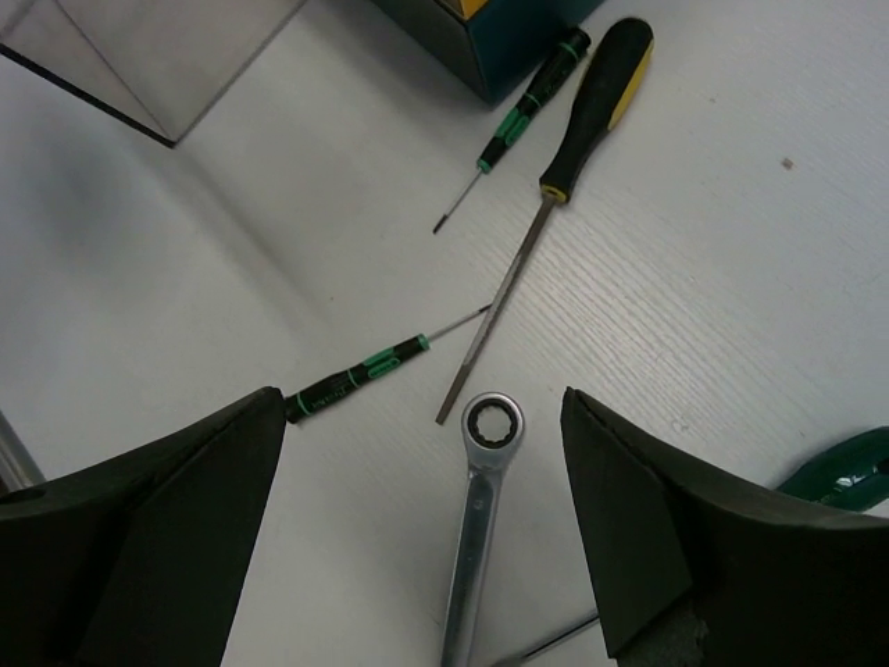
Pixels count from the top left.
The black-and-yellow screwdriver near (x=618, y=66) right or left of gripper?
right
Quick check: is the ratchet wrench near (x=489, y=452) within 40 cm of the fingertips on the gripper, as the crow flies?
yes
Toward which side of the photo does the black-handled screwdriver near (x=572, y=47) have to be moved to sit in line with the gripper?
left
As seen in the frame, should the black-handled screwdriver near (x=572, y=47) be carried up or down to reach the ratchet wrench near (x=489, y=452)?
down
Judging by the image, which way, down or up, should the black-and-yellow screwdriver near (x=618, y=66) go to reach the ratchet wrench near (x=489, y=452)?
down
